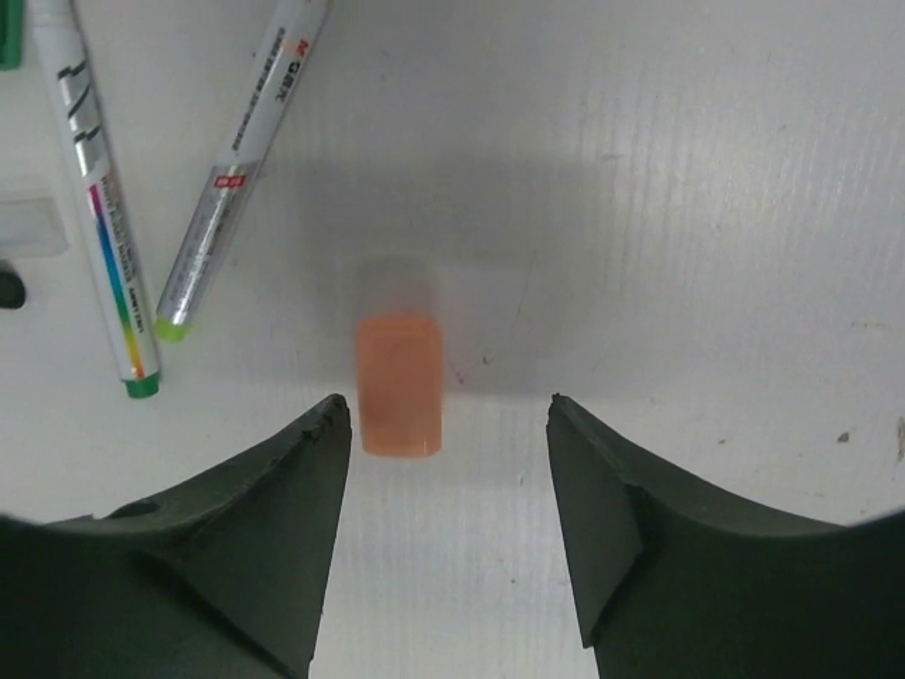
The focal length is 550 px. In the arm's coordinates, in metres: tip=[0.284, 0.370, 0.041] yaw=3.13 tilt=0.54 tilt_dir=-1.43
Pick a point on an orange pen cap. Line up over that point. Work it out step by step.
Orange pen cap: at (398, 382)
Where the gripper would land: (455, 381)
Gap right in the picture ≈ -0.014 m
Gap up in the picture ≈ 0.007 m
Picture right, in the arm's axes = (cos(yaw), sin(yaw)) = (cos(3.13), sin(3.13)) = (-1.000, 0.012)
Picture up, in the arm's axes = (-sin(yaw), cos(yaw)) = (-0.012, -1.000)
Move = gap right × picture right + gap up × picture up = -0.014 × (-1.000, 0.012) + 0.007 × (-0.012, -1.000) = (0.014, -0.007) m
Goal = tip + move = (0.284, 0.370) + (0.014, -0.007) = (0.298, 0.363) m
Distance to move = √(0.014² + (-0.007)²) = 0.016 m
Lined up before the move (within 0.02 m)? 0.016 < 0.02, so yes
